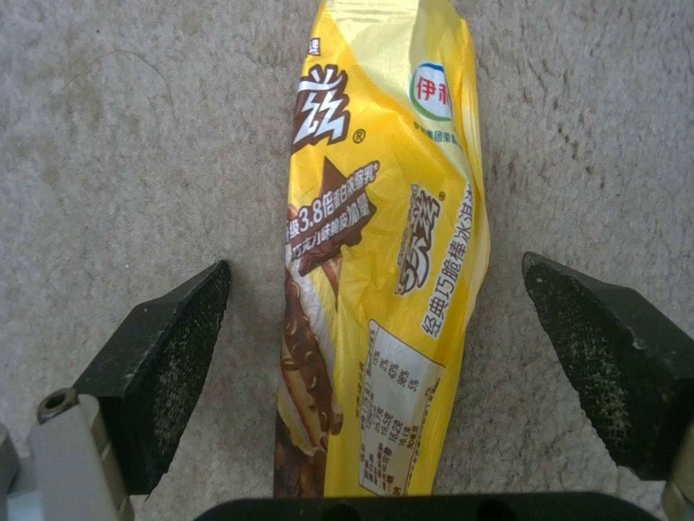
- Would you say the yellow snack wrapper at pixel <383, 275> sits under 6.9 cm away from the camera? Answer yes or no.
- No
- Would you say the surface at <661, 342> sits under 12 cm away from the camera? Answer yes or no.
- Yes
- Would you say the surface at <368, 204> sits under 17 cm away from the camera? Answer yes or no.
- Yes
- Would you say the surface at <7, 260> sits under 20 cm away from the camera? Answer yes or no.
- Yes
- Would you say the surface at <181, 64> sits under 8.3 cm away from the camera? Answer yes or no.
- No
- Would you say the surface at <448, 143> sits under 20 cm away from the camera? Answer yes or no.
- Yes
